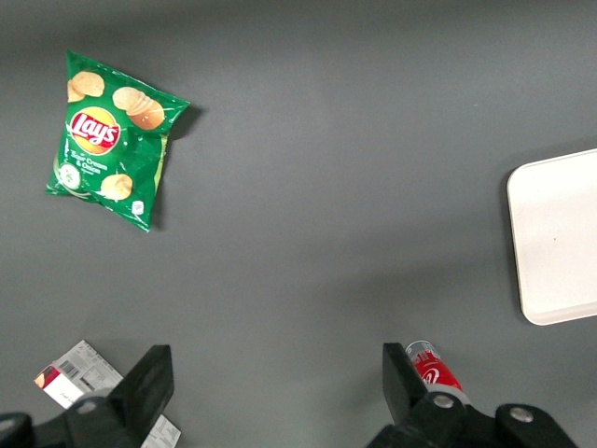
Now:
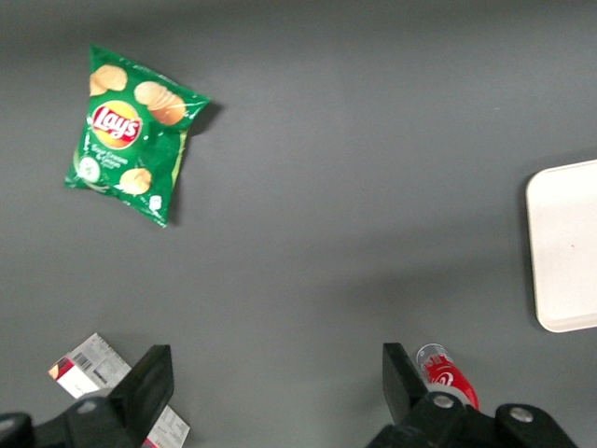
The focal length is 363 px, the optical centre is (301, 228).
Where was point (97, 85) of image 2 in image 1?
[75, 91]
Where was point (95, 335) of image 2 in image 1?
[82, 342]
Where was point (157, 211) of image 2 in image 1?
[139, 216]
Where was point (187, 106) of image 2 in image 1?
[166, 111]
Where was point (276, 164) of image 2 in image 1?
[258, 166]
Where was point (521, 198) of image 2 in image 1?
[503, 193]
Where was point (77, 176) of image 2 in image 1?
[58, 183]
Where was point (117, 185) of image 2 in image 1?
[98, 191]
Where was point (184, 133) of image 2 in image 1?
[164, 137]
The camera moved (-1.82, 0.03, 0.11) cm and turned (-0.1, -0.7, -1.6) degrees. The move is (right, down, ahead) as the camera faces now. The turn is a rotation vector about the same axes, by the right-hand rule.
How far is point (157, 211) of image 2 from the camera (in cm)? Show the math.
In image 1: (139, 216)
Lens distortion: small
Without the rotation = (139, 216) rotated by (0.1, 0.7, 1.6) degrees = (145, 211)
Shift in x = 145 - 157 = -12 px
Pixels from centre = 145 - 301 = -156 px
Depth = (focal length * move right - pixels from centre * move ahead) / shift = (363 * (-1.82) - (-156) * 0.11) / (-12) = (-660.66 - (-17.16)) / (-12) = -643.5 / (-12) = 53.6 cm
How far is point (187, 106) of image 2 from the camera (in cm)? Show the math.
In image 1: (166, 111)
Lens distortion: small
Without the rotation = (166, 111) rotated by (0.1, 0.7, 1.6) degrees = (174, 107)
Shift in x = 174 - 187 = -13 px
Pixels from centre = 174 - 301 = -127 px
Depth = (focal length * move right - pixels from centre * move ahead) / shift = (363 * (-1.82) - (-127) * 0.11) / (-13) = (-660.66 - (-13.97)) / (-13) = -646.69 / (-13) = 49.7 cm
